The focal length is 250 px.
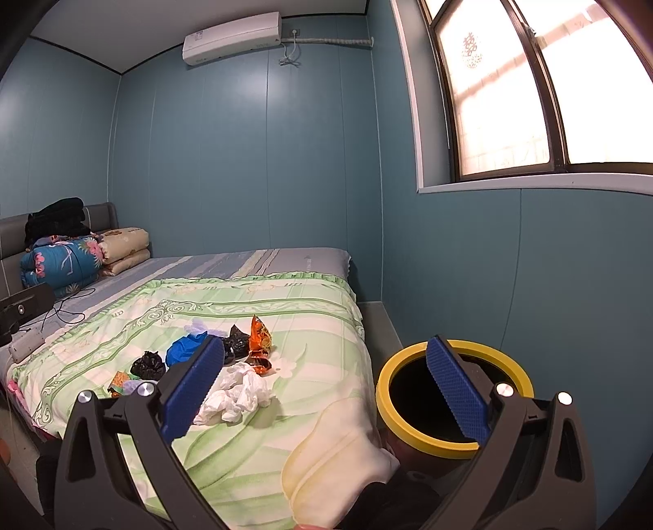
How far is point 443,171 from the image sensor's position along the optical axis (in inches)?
38.90

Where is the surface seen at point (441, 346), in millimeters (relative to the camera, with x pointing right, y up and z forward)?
(50, -35, 97)

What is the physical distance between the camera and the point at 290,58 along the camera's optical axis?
60.25 inches

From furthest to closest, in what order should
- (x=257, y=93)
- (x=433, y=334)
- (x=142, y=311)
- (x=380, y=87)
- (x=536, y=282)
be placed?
(x=257, y=93) > (x=380, y=87) > (x=433, y=334) > (x=142, y=311) > (x=536, y=282)

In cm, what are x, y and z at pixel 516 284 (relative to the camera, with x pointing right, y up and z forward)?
(39.5, -3.9, 41.2)

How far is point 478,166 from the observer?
0.78 metres

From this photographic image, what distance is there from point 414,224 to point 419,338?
53.0 centimetres

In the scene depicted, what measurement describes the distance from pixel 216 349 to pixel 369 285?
1.92m

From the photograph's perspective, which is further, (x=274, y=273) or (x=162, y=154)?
(x=162, y=154)

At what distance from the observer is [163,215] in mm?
1882

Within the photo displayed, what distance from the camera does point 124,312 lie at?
0.70 metres

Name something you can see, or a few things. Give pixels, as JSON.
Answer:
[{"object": "tissues", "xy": [236, 394]}]

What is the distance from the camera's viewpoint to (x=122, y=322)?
2.062ft

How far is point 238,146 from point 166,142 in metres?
0.75

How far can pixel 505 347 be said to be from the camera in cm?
43.1

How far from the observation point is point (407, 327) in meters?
1.26

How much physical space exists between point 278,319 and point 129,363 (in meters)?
0.42

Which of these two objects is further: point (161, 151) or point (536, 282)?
point (161, 151)
